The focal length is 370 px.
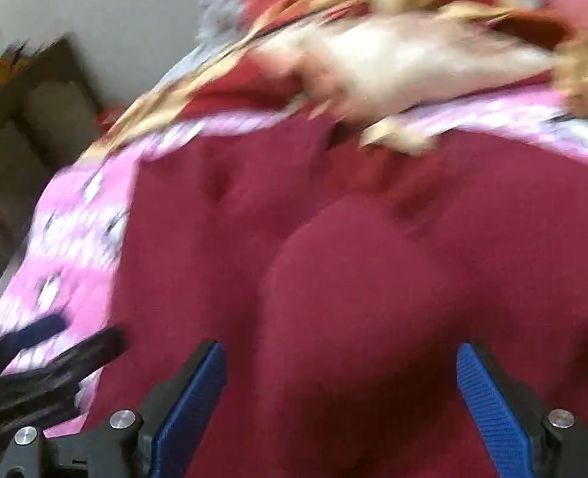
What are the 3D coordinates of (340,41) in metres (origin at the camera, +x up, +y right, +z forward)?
(0.160, 0.033, 0.267)

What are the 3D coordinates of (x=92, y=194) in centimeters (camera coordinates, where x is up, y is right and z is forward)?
(5.0, -23.0, 37.2)

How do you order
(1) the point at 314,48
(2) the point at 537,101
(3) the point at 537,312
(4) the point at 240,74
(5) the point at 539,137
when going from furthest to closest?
(4) the point at 240,74
(1) the point at 314,48
(2) the point at 537,101
(5) the point at 539,137
(3) the point at 537,312

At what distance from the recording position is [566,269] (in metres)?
0.138

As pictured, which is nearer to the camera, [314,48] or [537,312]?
[537,312]

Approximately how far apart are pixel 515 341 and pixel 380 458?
82 millimetres

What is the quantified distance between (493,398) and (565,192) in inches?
5.65

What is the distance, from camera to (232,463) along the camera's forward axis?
17.8 cm

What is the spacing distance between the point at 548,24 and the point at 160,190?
1.153 feet

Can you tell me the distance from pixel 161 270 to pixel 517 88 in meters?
0.312

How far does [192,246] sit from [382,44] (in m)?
0.206

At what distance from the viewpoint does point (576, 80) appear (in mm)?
209

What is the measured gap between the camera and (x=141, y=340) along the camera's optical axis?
0.236 m

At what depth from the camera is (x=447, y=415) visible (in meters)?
0.143

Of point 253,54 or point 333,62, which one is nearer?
point 333,62

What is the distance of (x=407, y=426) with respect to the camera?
0.475ft

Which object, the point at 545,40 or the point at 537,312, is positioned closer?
the point at 537,312

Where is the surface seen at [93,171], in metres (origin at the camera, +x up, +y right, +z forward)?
(0.082, -0.249, 0.402)

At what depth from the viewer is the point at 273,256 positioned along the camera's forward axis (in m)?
0.223

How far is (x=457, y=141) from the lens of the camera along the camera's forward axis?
206 mm

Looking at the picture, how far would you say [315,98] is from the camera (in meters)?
0.280

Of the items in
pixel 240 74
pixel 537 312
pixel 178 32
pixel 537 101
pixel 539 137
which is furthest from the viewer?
pixel 178 32

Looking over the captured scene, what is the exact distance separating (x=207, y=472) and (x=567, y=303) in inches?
8.25
